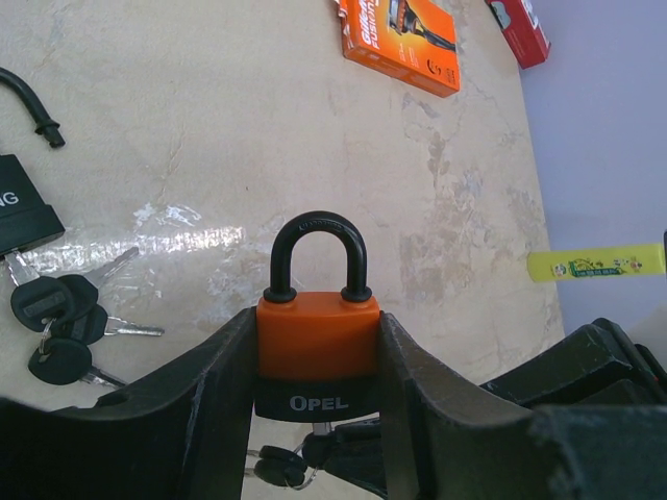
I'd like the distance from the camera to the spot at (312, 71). 38.3cm
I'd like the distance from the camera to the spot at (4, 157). 20.9cm
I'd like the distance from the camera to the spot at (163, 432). 6.2cm
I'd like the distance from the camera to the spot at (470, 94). 57.0cm
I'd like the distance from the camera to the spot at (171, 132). 28.9cm
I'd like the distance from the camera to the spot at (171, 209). 28.5cm
